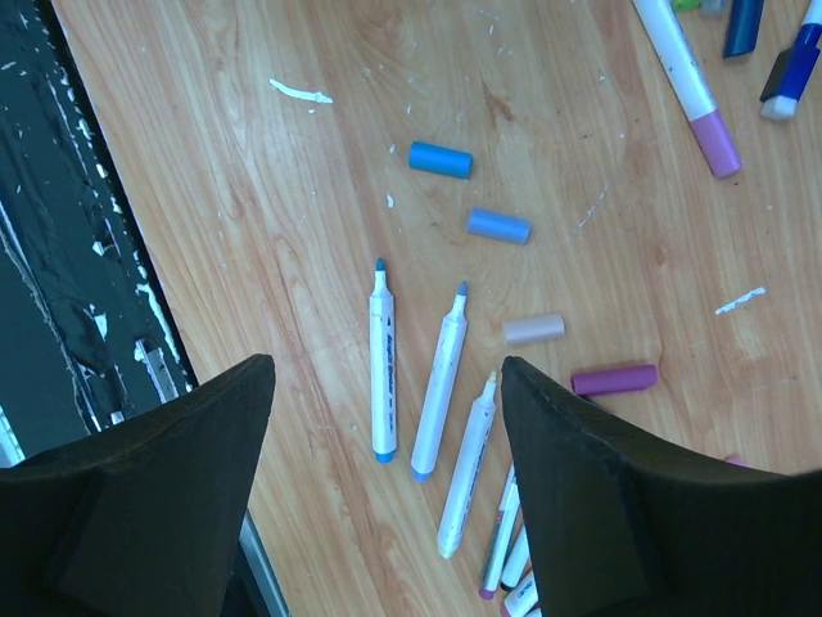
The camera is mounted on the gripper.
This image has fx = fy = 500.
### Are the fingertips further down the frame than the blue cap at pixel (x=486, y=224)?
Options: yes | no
yes

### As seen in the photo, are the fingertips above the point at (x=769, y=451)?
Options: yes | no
yes

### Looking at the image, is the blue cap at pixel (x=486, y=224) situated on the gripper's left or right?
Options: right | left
right

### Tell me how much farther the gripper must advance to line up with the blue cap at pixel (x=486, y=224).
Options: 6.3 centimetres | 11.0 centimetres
11.0 centimetres

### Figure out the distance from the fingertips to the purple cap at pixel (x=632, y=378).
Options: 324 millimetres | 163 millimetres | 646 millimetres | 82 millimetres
163 millimetres

